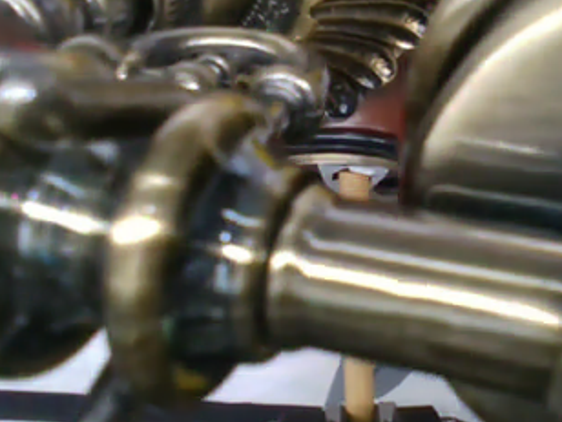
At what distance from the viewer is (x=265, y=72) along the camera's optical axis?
0.329 ft

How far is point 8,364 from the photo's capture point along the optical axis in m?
0.070

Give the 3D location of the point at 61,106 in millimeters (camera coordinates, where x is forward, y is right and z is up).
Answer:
(57, -15, 7)

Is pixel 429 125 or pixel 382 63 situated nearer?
pixel 429 125

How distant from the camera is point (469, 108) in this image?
65 millimetres

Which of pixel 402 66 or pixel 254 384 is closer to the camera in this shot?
pixel 402 66

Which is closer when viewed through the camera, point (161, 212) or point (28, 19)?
point (161, 212)

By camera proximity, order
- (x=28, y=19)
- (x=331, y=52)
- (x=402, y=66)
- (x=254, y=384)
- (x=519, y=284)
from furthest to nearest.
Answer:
(x=254, y=384)
(x=402, y=66)
(x=331, y=52)
(x=28, y=19)
(x=519, y=284)

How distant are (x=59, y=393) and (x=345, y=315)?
42.0cm

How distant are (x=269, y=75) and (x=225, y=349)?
4.5 cm

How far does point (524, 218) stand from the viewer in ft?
0.219

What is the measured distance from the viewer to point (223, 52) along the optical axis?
4.34 inches

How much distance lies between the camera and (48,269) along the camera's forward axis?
0.064 m

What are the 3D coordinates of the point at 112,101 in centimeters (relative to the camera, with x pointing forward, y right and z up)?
(6.1, -1.2, 0.8)

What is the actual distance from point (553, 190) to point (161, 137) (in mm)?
31

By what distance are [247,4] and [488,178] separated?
0.355ft

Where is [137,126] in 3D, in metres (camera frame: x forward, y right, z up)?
(0.064, -0.011, 0.006)

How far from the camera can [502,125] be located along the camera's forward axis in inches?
2.52

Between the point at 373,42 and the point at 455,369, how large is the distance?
16.0cm

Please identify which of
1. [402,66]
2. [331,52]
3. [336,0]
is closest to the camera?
[336,0]

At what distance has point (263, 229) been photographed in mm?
60

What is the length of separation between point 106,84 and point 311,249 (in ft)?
0.062

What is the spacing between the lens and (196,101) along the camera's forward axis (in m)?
0.065
